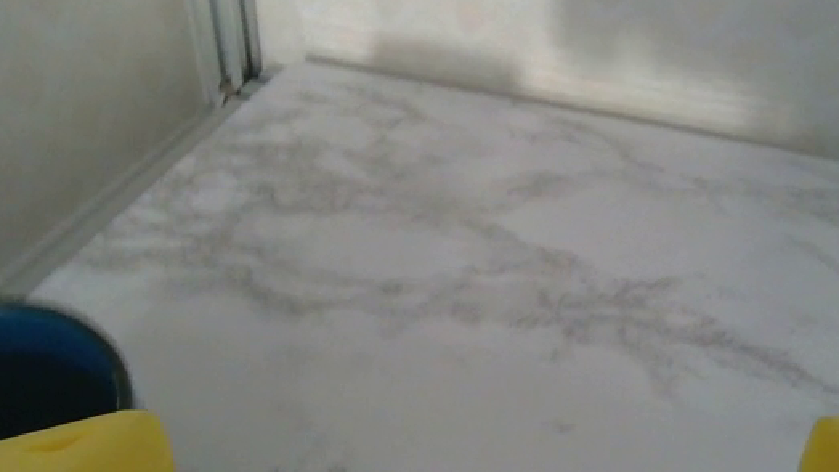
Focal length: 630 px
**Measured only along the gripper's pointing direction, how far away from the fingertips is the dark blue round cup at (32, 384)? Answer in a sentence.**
For the fingertips to be even with the dark blue round cup at (32, 384), the arm must advance 2.4 in.

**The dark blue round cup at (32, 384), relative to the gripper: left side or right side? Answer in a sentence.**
With respect to the fingers, the dark blue round cup at (32, 384) is located on the left.

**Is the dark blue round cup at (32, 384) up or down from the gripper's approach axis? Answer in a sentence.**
In gripper coordinates, the vertical direction toward the dark blue round cup at (32, 384) is down.

